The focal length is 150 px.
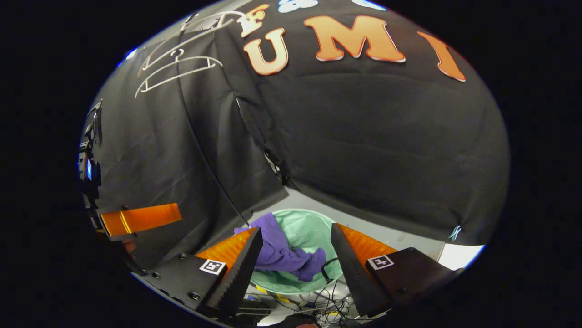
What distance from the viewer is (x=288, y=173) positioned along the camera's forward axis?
3.831 ft

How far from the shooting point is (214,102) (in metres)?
0.84

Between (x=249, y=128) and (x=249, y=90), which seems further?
(x=249, y=128)

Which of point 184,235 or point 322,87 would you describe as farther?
point 184,235

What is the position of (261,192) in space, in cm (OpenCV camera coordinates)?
(-26.8, 24.9, 125.4)

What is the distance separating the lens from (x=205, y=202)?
3.181ft

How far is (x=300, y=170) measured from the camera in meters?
1.06

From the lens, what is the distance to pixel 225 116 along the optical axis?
36.95 inches

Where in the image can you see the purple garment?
(284, 253)

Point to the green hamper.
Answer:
(314,228)

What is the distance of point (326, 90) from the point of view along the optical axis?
57.3cm

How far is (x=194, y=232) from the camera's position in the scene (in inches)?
35.95

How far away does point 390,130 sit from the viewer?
1.664 feet

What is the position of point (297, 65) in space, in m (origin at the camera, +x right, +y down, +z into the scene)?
(0.027, -0.562, 0.548)

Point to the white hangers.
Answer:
(175,73)

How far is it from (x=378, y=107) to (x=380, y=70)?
0.19 metres

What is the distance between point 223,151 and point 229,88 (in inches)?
22.29

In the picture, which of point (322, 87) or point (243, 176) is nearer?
point (322, 87)

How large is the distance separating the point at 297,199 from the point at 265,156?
0.49 metres

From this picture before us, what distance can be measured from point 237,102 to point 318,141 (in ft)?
2.34
